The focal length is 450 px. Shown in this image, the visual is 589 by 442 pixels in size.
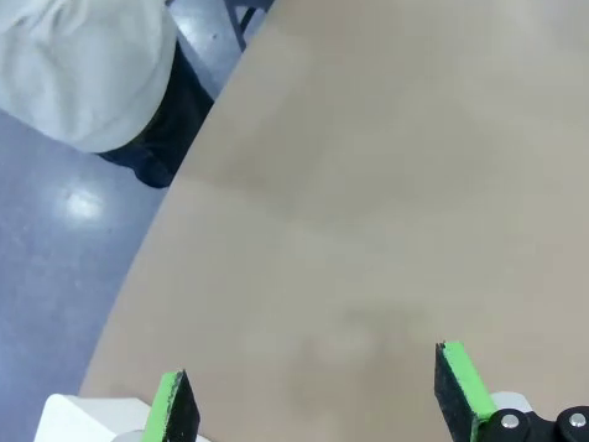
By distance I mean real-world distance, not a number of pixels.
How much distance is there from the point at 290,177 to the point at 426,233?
0.552ft

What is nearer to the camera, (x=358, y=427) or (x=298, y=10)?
(x=358, y=427)

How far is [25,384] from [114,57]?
65.95 inches

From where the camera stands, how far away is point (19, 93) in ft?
1.637

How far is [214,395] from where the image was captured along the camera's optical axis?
476mm

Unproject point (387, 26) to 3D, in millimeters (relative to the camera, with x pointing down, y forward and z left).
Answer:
(-257, 549, -123)

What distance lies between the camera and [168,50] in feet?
2.126

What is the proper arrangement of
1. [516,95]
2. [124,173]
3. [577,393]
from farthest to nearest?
[124,173] > [516,95] > [577,393]

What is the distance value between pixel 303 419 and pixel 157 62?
0.522m

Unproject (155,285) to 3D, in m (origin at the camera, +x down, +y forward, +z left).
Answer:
(0.078, 0.525, 0.169)

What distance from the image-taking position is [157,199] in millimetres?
1666

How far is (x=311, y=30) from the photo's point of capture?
1.879ft

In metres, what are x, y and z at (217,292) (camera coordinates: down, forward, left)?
(0.082, 0.506, 0.089)

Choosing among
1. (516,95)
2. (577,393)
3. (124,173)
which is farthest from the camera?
(124,173)

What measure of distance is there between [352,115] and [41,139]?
188.5cm

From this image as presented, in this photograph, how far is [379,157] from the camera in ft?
1.656

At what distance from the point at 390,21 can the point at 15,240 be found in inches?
74.81

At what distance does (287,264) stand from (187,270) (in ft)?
0.401

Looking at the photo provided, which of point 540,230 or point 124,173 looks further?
point 124,173

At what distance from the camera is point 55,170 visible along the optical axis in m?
1.820

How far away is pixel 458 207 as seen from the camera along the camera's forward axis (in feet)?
1.544

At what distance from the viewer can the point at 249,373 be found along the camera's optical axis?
47.4 cm
